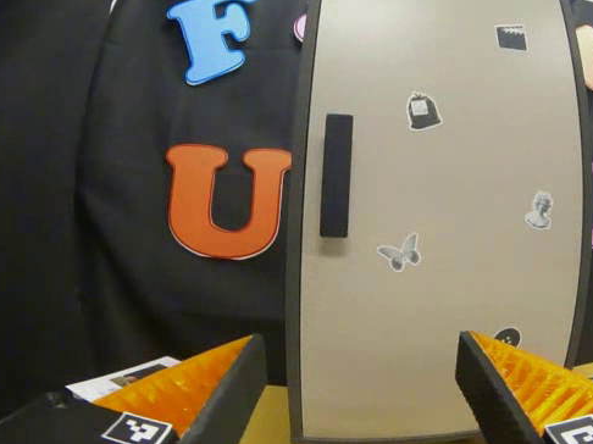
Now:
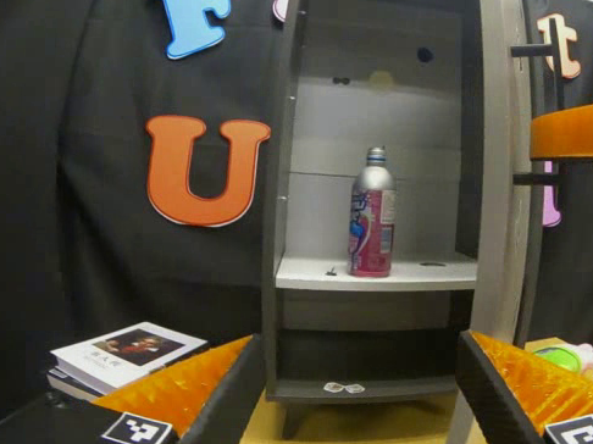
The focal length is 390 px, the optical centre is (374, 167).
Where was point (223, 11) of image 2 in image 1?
[243, 34]
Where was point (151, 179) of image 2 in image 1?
[173, 211]
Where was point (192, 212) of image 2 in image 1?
[215, 245]
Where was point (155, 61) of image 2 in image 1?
[174, 87]
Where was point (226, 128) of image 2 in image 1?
[249, 157]
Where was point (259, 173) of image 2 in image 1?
[284, 204]
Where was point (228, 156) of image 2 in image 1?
[252, 186]
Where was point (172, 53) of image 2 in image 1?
[191, 78]
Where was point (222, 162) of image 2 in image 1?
[246, 193]
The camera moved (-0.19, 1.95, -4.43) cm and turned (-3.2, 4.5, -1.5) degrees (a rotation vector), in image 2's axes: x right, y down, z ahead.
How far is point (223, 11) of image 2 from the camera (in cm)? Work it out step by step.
Match in image 1: (243, 34)
Lens distortion: too large to triangulate
Estimated depth ~ 94.7 cm
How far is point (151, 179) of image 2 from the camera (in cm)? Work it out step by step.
Match in image 1: (173, 211)
Lens distortion: too large to triangulate
Estimated depth ~ 82.5 cm
